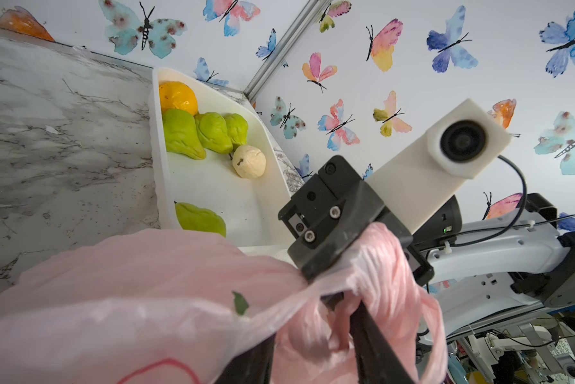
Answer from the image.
[INFO] measured depth of the twisted handle strips located at 383,265: 8.4 cm.
[INFO] fingertip line-up move for the twisted handle strips located at 383,265: Right 2.8 cm and up 2.7 cm.
